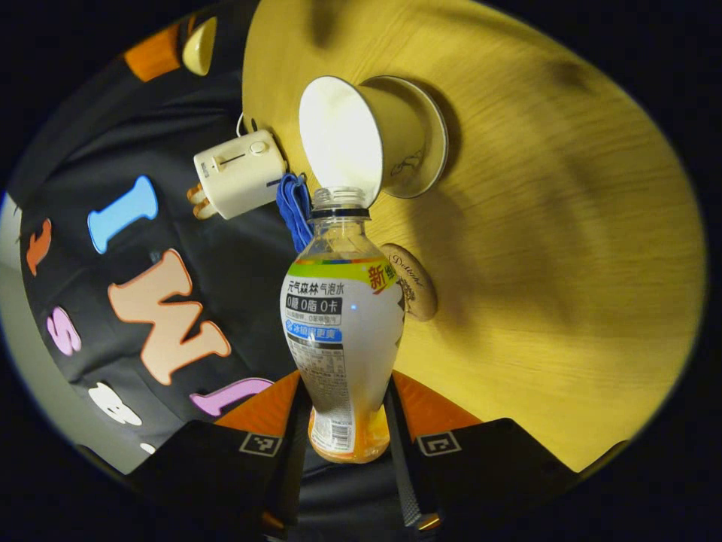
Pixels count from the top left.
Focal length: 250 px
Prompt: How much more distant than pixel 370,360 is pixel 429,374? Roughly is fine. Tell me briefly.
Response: Pixel 429,374 sits 23 centimetres further back.

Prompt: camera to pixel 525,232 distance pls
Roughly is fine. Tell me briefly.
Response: Pixel 525,232 sits about 10 centimetres away.

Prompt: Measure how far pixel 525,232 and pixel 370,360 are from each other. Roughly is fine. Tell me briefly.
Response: My estimate is 10 centimetres.

